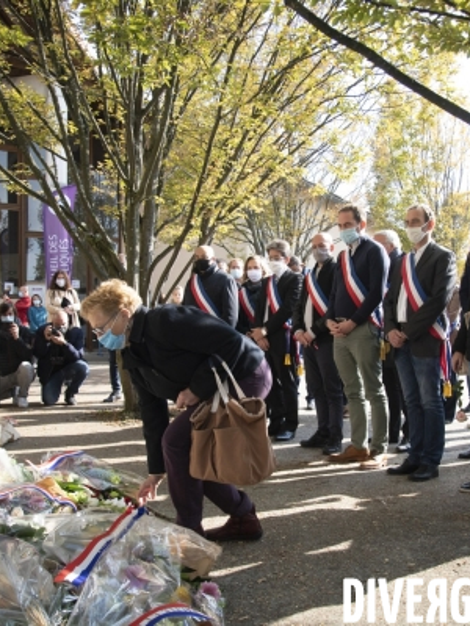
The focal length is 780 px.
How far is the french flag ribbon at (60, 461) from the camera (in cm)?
595.3
